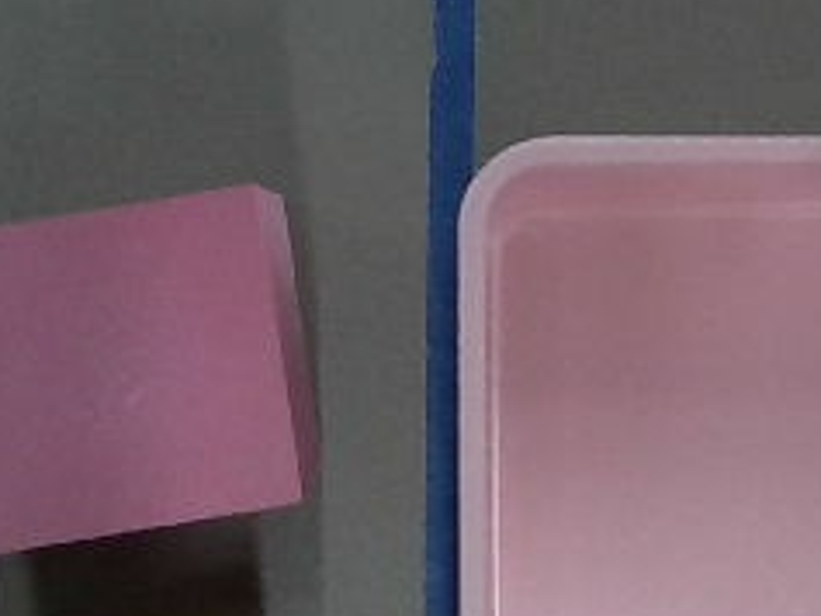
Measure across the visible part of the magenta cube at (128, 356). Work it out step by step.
Real span ≈ 5.8 cm
Endpoints: (106, 211), (155, 526)
Span in pixels = √((155 - 106)² + (526 - 211)²) = 319 px
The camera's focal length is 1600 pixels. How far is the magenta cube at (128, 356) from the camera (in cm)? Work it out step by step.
Depth = focal length · real span / span in pixels = 1600 · 5.8 / 319 = 29.1 cm
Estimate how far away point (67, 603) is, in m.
0.349
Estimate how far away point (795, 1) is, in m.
0.358
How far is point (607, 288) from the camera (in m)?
0.352
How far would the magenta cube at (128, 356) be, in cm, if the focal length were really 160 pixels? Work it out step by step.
Depth = focal length · real span / span in pixels = 160 · 5.8 / 319 = 2.9 cm
